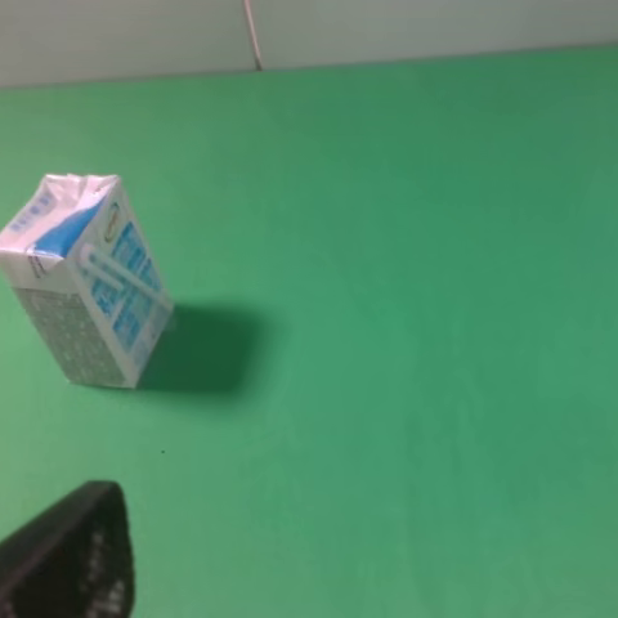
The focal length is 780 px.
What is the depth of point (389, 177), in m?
0.560
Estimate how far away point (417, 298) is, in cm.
48.2
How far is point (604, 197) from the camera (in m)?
0.537
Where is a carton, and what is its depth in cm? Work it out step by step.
Position in the image: (89, 287)
Endpoints: (38, 188), (145, 367)
Size in pixels = sqrt((145 - 38)^2 + (367 - 188)^2) = 209 px
Physical size: about 11.3 cm
Distance from the camera = focal length * physical size / size in pixels = 780 * 11.3 / 209 = 42.2 cm
